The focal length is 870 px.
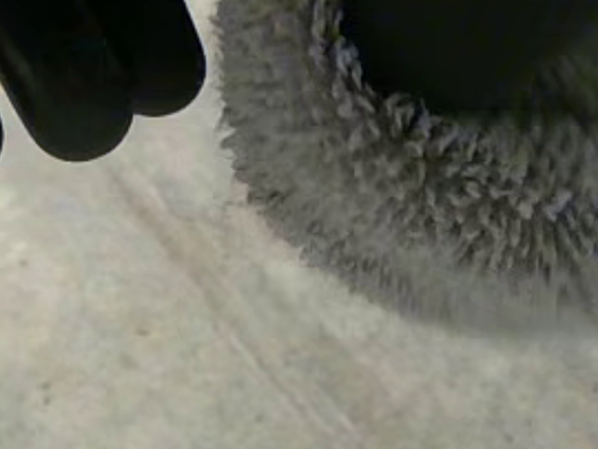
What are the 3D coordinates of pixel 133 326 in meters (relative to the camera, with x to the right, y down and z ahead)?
(-0.109, 0.067, 0.568)

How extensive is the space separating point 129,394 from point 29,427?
0.064 meters

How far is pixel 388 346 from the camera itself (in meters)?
0.576

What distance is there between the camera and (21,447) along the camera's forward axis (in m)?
0.519

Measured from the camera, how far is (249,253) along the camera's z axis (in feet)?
1.982

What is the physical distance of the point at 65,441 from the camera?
0.524 metres

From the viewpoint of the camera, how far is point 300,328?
22.72 inches

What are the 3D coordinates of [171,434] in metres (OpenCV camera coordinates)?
(-0.078, 0.128, 0.532)

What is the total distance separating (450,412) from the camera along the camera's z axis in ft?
1.827

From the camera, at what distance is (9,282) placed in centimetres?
57.6

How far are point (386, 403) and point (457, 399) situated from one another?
0.044 m

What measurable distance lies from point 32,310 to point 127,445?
113mm

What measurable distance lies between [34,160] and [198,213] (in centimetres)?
13.2

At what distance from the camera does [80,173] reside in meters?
0.627

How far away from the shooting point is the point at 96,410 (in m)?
0.536

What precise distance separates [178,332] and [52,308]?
8.7 centimetres

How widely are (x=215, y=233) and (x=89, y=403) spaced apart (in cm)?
14.7

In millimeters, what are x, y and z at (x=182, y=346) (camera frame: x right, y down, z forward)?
(-76, 79, 563)
